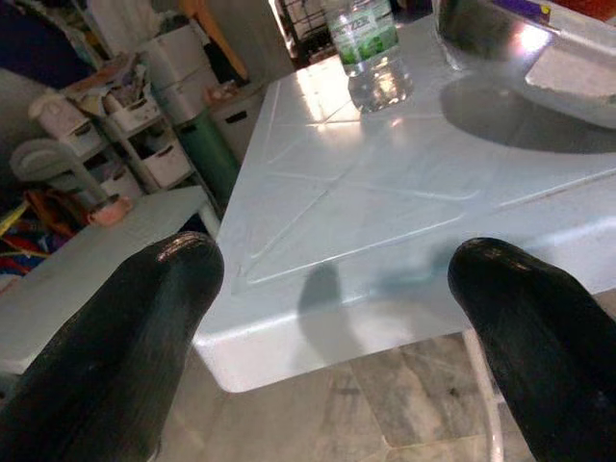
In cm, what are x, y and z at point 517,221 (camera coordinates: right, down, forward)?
(9.9, -0.4, 18.4)

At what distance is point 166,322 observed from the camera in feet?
0.24

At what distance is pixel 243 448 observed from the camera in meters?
0.91

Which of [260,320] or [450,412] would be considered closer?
[260,320]

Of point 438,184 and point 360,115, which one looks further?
point 360,115

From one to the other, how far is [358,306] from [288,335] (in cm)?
3.8

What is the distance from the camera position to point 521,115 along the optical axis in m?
0.27

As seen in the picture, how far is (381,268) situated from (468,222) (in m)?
0.05

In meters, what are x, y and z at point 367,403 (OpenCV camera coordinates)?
(0.132, 0.402, 0.897)

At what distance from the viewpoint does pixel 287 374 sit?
20.0cm

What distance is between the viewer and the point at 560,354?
6.2 cm

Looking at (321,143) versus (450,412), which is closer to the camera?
(321,143)

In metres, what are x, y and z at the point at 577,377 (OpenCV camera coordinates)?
(0.040, 0.022, 0.058)

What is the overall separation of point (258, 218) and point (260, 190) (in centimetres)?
5.8

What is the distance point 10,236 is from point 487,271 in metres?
1.52

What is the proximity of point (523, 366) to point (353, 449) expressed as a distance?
2.911 ft

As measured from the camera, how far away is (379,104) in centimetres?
40.3

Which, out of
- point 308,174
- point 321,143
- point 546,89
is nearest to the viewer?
point 546,89

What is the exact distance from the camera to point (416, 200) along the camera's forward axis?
0.762 ft

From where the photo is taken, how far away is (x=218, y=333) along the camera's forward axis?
0.641ft

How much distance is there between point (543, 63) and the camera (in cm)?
17.7

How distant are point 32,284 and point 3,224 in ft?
0.97

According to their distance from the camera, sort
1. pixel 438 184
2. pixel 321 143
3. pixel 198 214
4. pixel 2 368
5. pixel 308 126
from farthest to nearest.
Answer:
pixel 198 214 > pixel 2 368 > pixel 308 126 > pixel 321 143 > pixel 438 184
